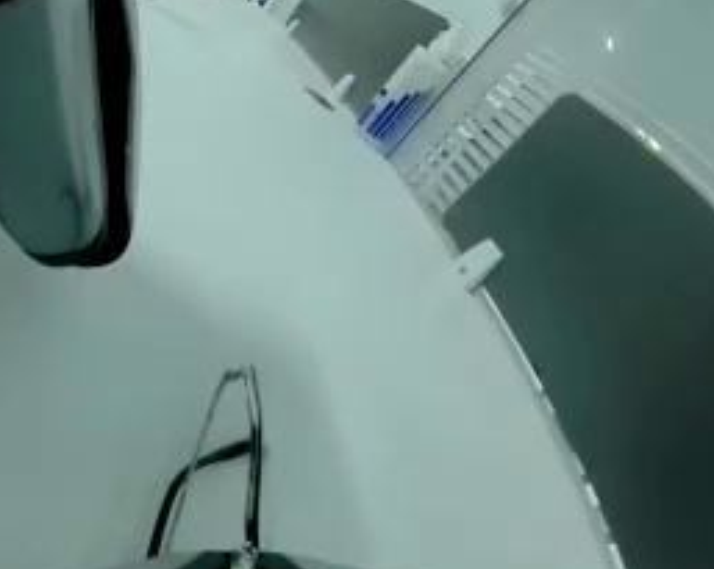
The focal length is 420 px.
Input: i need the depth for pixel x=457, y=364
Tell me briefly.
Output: Pixel x=457, y=364 has a depth from the camera of 343 mm.
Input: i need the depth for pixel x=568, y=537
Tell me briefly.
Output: Pixel x=568, y=537 has a depth from the camera of 293 mm.
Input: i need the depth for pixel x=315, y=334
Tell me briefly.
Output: Pixel x=315, y=334 has a depth from the camera of 234 mm.
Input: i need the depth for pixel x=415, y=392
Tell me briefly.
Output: Pixel x=415, y=392 has a depth from the camera of 268 mm.
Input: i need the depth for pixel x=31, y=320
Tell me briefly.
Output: Pixel x=31, y=320 has a depth from the camera of 118 mm.
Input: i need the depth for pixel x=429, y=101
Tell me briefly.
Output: Pixel x=429, y=101 has a depth from the camera of 710 mm.
